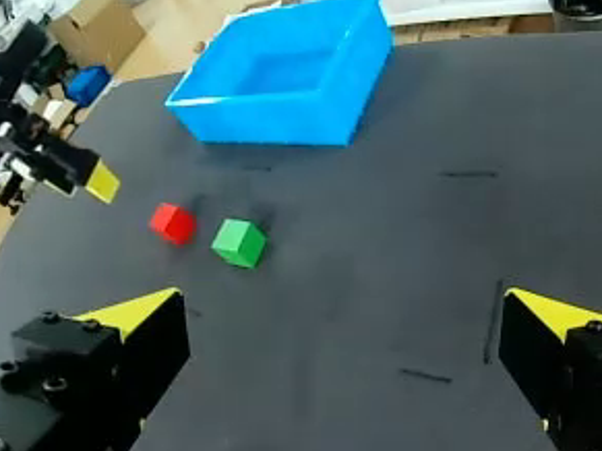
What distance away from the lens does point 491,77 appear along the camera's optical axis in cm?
36.6

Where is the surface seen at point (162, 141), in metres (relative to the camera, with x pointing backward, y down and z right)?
(-0.584, -0.110, -0.196)

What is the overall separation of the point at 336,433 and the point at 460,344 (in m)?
0.10

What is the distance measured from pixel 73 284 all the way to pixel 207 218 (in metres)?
0.22

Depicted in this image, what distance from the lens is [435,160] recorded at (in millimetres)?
348

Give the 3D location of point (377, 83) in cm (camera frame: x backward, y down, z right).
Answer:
(-43.5, -14.7, 7.9)

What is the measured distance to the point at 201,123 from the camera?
490 mm

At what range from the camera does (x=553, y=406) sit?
8.5 centimetres

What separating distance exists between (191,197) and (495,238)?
325mm

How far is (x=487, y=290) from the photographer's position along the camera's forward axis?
26.9 centimetres

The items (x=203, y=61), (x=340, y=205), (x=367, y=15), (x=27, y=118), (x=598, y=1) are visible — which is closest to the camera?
(x=27, y=118)

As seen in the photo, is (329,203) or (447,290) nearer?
(447,290)

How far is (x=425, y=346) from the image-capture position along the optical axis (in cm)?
27.1

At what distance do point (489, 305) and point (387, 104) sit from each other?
232 millimetres

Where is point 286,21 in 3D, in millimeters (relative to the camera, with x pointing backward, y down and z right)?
(-500, -249, -23)

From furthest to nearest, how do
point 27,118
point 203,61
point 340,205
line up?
point 203,61 → point 340,205 → point 27,118

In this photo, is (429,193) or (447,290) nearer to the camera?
(447,290)

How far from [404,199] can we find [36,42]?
0.32 metres

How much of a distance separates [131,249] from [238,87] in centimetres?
25.3

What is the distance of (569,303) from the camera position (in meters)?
0.23

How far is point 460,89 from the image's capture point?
0.38 m

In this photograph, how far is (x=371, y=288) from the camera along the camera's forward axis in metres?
0.32

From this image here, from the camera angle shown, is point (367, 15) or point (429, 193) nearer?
point (429, 193)
